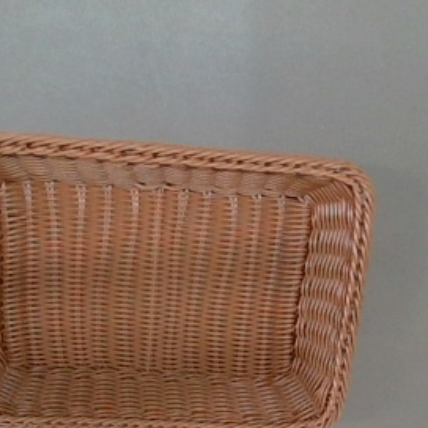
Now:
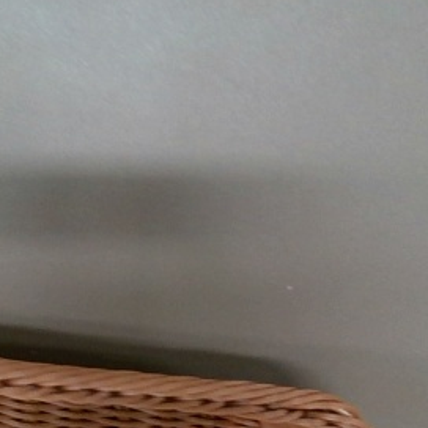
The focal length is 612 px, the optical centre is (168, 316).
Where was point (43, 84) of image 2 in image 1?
[189, 15]
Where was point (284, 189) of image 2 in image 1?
[316, 66]
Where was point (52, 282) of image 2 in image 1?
[193, 125]
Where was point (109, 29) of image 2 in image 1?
out of view
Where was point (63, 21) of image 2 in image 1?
out of view
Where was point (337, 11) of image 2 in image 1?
out of view
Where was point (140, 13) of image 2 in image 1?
out of view
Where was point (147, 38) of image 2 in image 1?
out of view
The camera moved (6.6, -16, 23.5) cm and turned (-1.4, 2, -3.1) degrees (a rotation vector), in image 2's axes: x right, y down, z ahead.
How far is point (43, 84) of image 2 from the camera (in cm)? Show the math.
Same point in image 1: (189, 15)
Lens distortion: small
With the camera's turn undone = (189, 15) rotated by (1.4, -2, 3.1) degrees = (185, -2)
Parallax in x = 185 - 43 = 142 px
Pixels from centre = 185 - 168 = 17 px
Depth = (focal length * move right - pixels from centre * move ahead) / parallax = (612 * 6.6 - 17 * 23.5) / 142 = (4039.2 - 399.5) / 142 = 3639.7 / 142 = 25.6 cm
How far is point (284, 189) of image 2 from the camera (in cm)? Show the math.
Same point in image 1: (316, 66)
Lens distortion: small
With the camera's turn undone = (316, 66) rotated by (1.4, -2, 3.1) degrees = (309, 58)
Parallax in y = 58 - 189 = -131 px
Pixels from centre = 58 - 316 = -258 px
Depth = (focal length * move down - pixels from centre * move ahead) / parallax = (612 * (-16) - (-258) * 23.5) / (-131) = (-9792 - (-6063)) / (-131) = -3729 / (-131) = 28.5 cm
